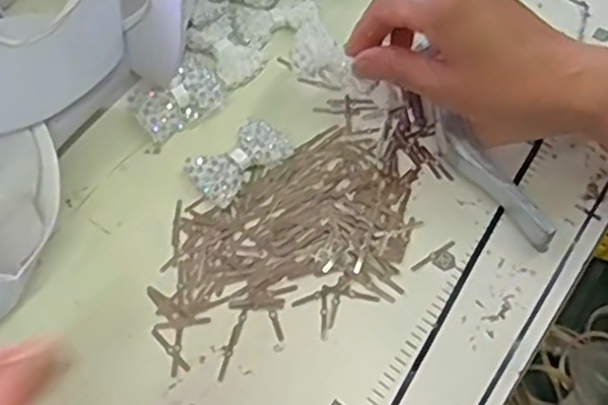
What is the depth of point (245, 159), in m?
0.402
